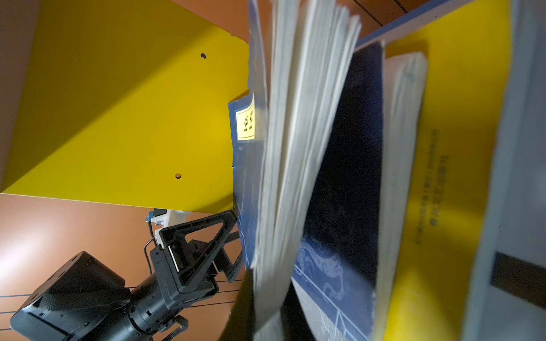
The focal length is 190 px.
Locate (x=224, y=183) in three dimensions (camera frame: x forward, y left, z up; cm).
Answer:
(23.6, 5.2, -2.1)

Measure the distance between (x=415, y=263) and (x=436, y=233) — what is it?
0.60 inches

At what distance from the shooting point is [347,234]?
0.319 ft

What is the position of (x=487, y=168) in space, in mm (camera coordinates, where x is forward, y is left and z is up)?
(67, -77, -1)

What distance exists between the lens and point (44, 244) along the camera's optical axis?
43.1cm

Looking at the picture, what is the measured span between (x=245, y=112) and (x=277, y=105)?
0.446 feet

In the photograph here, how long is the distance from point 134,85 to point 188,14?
91 millimetres

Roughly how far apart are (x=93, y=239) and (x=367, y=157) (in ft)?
2.064

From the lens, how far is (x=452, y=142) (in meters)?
0.075

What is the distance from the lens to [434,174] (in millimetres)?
79

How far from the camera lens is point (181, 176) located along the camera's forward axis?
0.701ft

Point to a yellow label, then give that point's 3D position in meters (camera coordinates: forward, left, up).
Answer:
(246, 124), at (0.192, 0.020, 0.038)

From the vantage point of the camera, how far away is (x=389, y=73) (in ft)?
0.255

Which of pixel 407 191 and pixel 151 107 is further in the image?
pixel 151 107

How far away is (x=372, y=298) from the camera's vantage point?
86 mm

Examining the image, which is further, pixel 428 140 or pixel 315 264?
pixel 315 264

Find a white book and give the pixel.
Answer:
(517, 177)

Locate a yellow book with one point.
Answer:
(448, 177)

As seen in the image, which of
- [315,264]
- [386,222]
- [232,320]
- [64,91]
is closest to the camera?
[232,320]

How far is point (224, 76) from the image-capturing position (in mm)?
224
